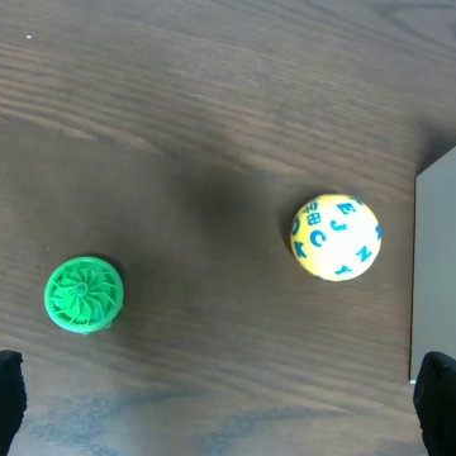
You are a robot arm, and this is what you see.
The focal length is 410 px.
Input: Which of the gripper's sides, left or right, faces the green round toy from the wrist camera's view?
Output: left
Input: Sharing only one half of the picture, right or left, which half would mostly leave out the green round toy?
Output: right
